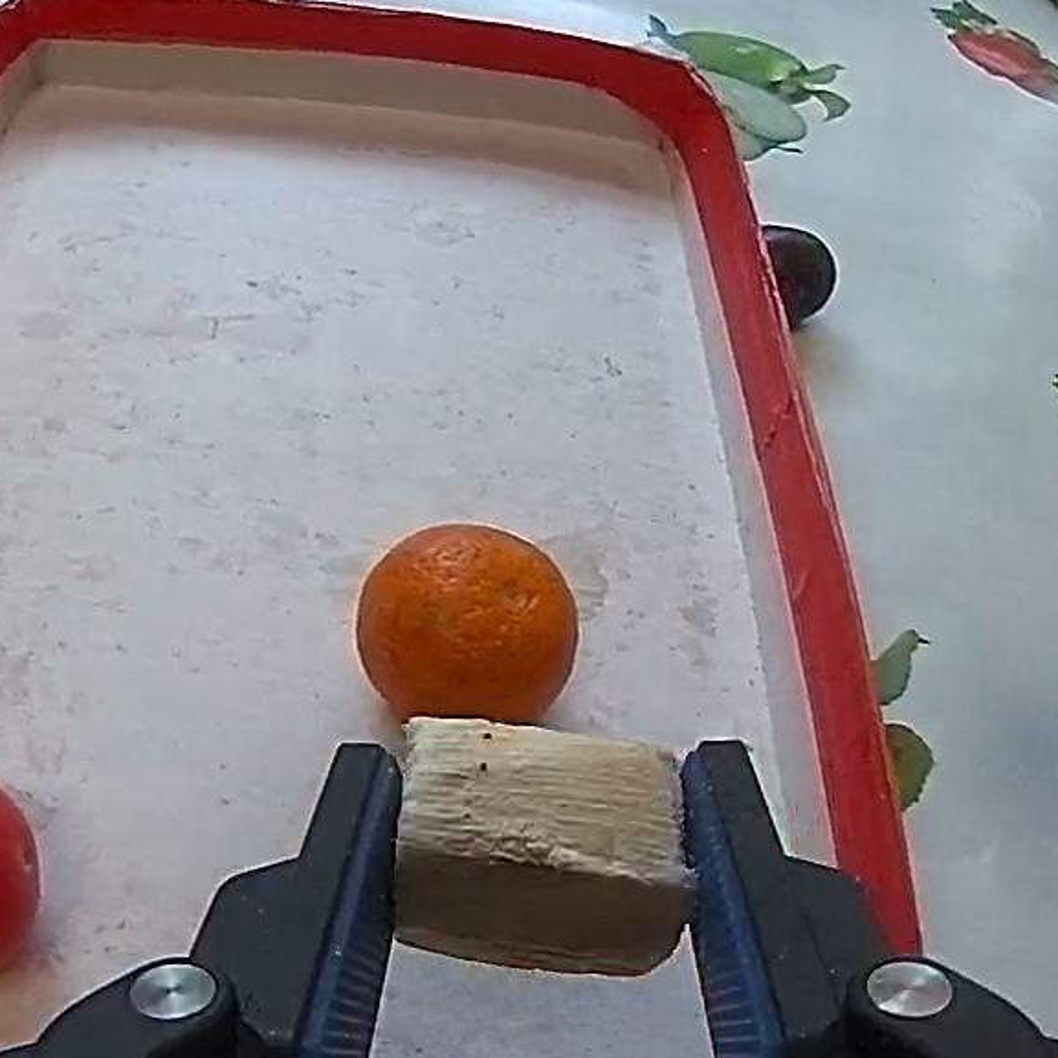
### If the red-rimmed white tray at (200, 294) stays put, which way does the beige chunk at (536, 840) go to reach it, right or left?
A: right B: left
B: left

### Does the beige chunk have a width larger than 1 cm?
A: Yes B: No
A: Yes

### When the beige chunk is moved over to the red-rimmed white tray at (200, 294), does it end up farther from the camera or closer to it?
A: farther B: closer
A: farther

### With the red-rimmed white tray at (200, 294) as the reference, is the beige chunk down or up on screen?
A: up B: down
B: down

